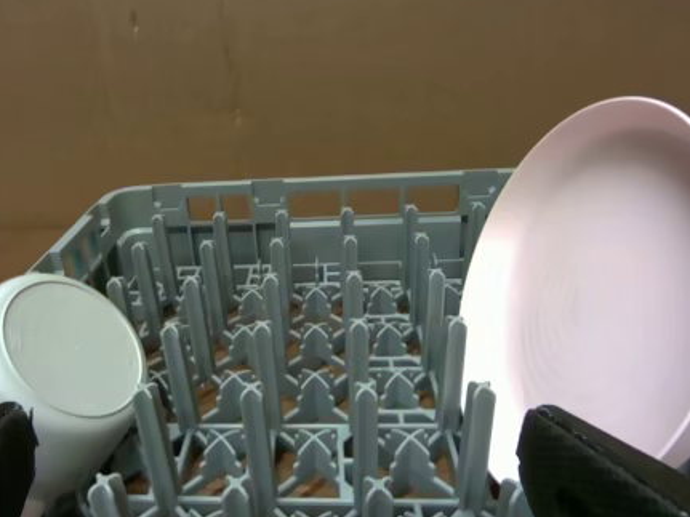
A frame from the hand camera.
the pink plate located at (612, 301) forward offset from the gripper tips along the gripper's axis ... 5.3 inches
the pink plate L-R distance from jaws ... Right 6.1 inches
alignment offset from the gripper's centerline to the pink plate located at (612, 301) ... Right 6.1 inches, down 2.1 inches
